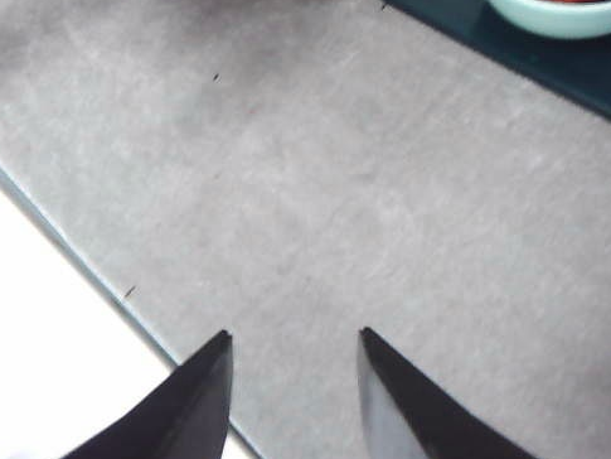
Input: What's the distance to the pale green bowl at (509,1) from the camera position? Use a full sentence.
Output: The scene depth at the pale green bowl at (509,1) is 0.282 m.
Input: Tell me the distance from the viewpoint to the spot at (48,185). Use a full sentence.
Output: Seen from the camera, the spot at (48,185) lies at a depth of 0.403 m.
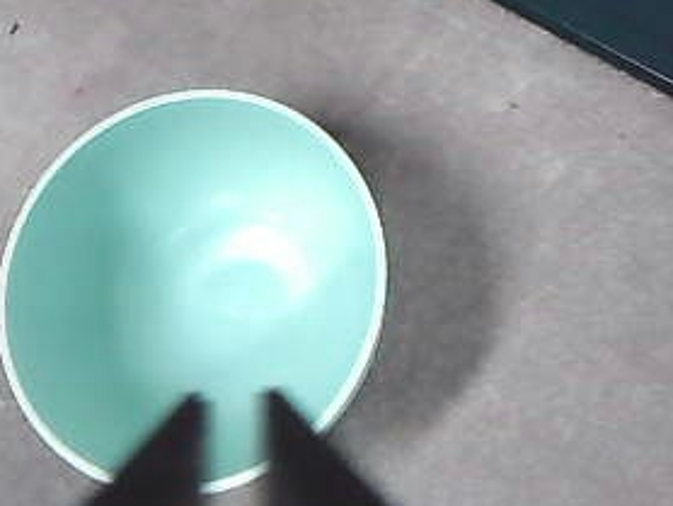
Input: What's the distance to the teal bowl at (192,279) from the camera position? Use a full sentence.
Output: The scene depth at the teal bowl at (192,279) is 0.364 m.
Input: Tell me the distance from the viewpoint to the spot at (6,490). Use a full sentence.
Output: Seen from the camera, the spot at (6,490) lies at a depth of 0.368 m.
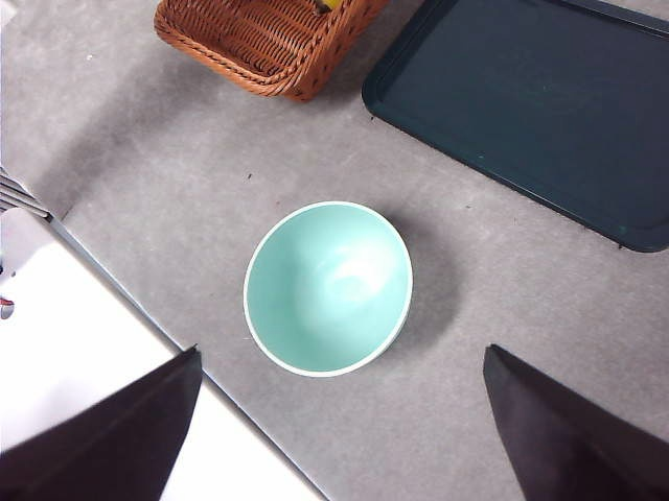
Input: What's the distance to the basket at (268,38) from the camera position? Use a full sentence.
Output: The scene depth at the basket at (268,38) is 0.464 m.
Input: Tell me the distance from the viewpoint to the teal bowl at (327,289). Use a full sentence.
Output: Seen from the camera, the teal bowl at (327,289) lies at a depth of 0.362 m.
